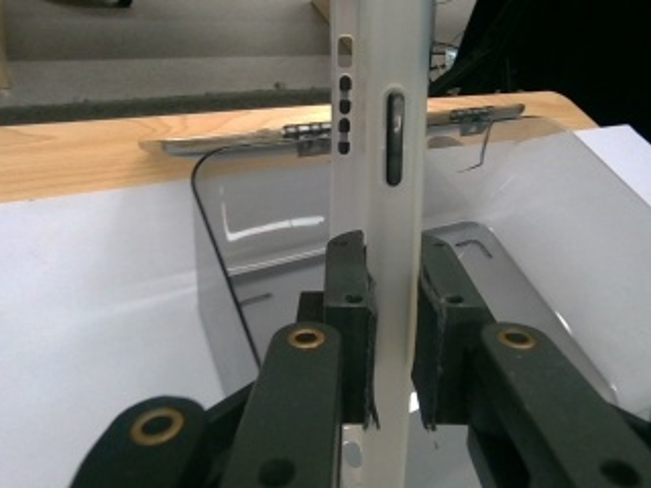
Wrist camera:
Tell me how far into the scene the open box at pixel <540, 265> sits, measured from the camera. I'd say 30.5 cm.
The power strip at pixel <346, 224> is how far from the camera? This image doesn't seem to have a power strip in it.
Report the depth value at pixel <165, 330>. 23.6 cm.
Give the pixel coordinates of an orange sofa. I can't see the orange sofa here.
